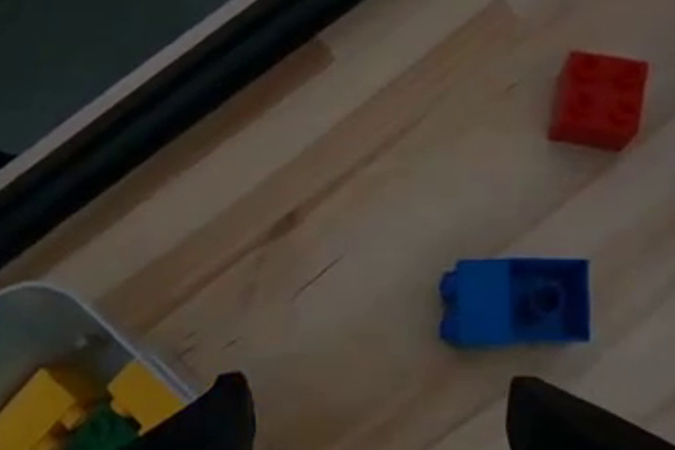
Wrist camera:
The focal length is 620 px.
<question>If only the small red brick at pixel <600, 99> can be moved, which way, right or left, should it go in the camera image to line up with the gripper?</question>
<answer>left</answer>
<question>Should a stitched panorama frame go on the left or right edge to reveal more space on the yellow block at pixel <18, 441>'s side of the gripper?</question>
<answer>left</answer>
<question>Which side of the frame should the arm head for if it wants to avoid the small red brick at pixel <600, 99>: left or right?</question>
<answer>left</answer>
